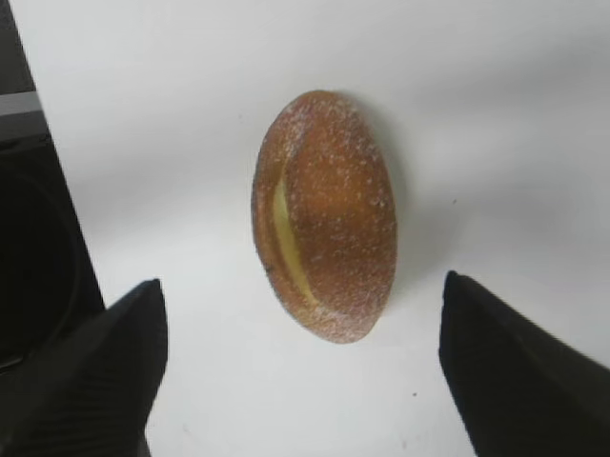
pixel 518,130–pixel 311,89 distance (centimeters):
11.1
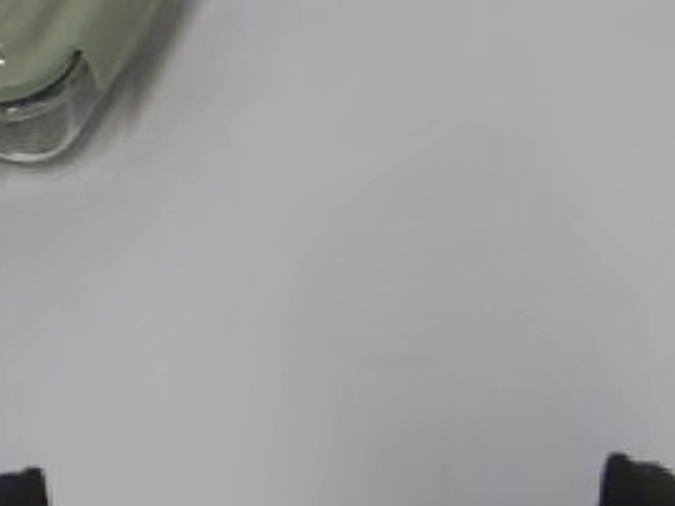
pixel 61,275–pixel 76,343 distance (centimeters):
2.9
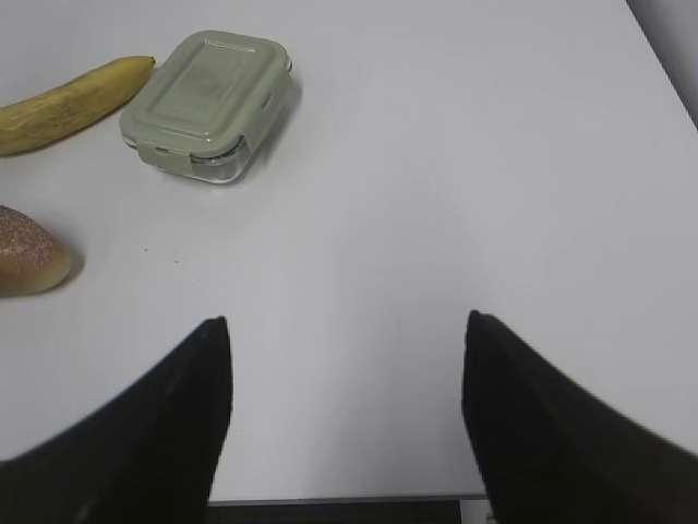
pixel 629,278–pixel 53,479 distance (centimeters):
39.2
